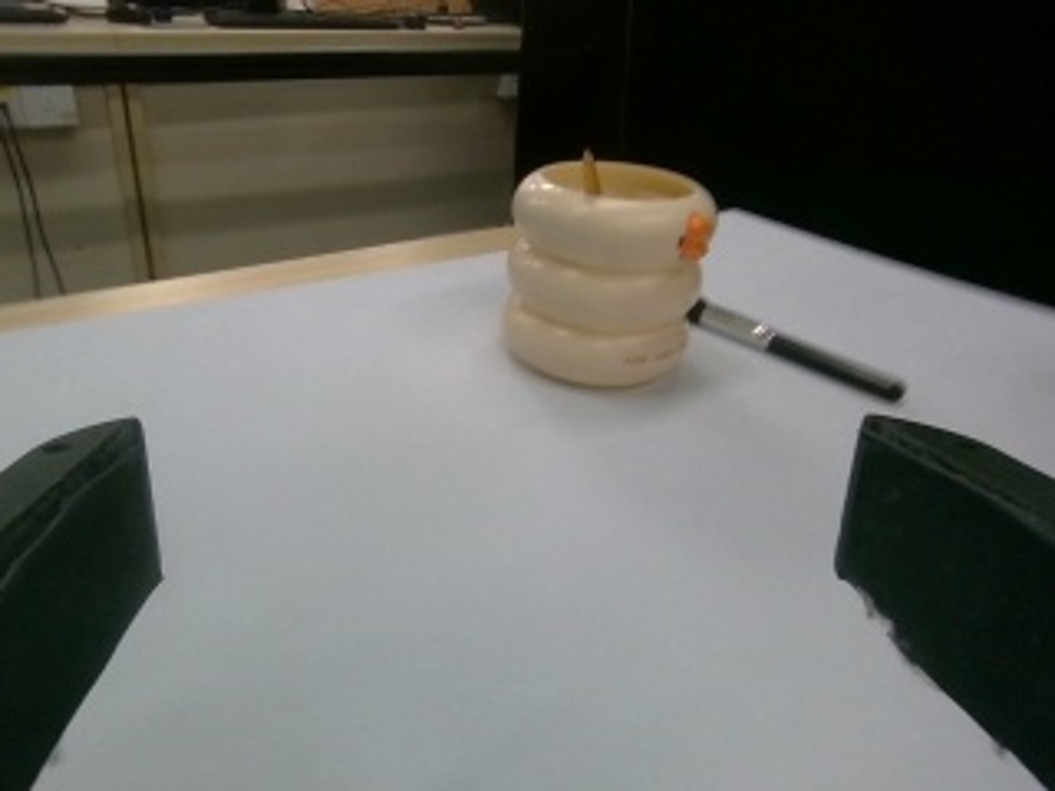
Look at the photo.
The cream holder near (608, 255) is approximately 3.8 in in width.
